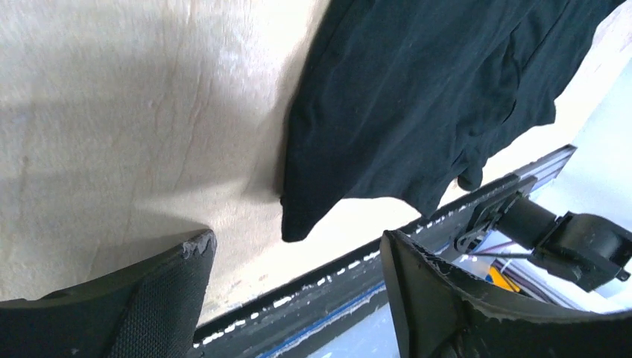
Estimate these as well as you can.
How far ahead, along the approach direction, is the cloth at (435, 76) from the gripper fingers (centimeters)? The cloth at (435, 76) is 7.5 centimeters ahead.
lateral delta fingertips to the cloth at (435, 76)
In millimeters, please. Approximately 69 millimeters to the right.
